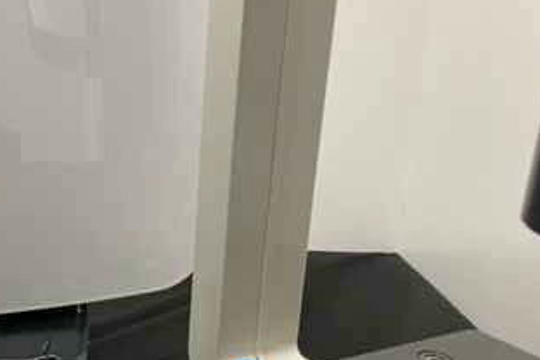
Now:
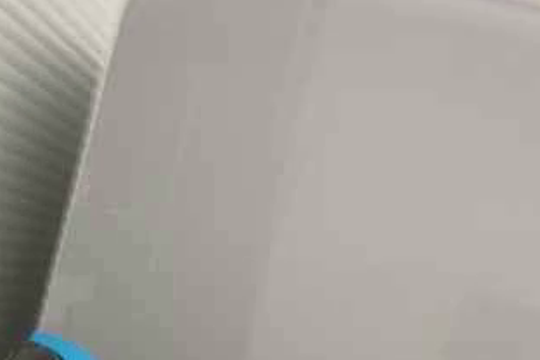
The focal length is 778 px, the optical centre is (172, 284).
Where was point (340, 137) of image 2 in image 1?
out of view
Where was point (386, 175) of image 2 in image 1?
out of view
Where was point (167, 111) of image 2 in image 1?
out of view
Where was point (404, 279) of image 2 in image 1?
out of view
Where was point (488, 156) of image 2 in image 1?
out of view
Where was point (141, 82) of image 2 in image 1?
out of view
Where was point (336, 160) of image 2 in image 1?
out of view
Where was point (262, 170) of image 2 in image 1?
out of view
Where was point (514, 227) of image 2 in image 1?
out of view
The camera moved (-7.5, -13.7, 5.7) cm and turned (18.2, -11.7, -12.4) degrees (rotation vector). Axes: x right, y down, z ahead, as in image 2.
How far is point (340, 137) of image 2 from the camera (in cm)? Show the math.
Match in image 1: out of view, so can't triangulate
Depth ≈ 29.6 cm
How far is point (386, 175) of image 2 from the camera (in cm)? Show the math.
Match in image 1: out of view, so can't triangulate
Depth ≈ 29.4 cm
